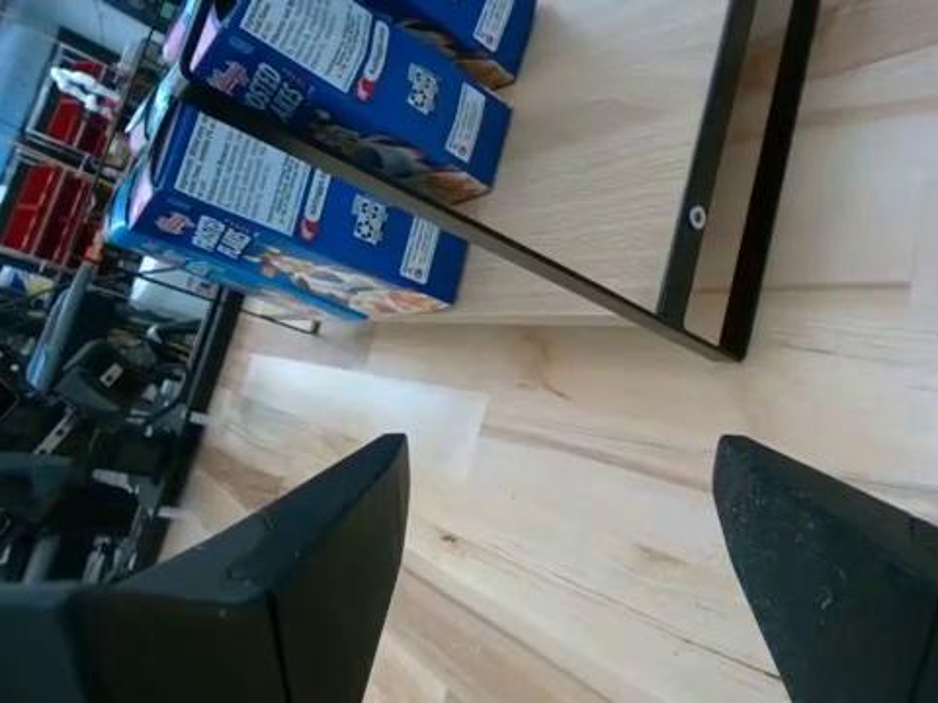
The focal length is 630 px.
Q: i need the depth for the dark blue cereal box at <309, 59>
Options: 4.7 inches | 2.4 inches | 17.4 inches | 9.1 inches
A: 9.1 inches
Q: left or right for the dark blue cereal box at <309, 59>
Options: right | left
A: left
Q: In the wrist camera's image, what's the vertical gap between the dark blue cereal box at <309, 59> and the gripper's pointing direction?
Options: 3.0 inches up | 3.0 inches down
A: 3.0 inches up
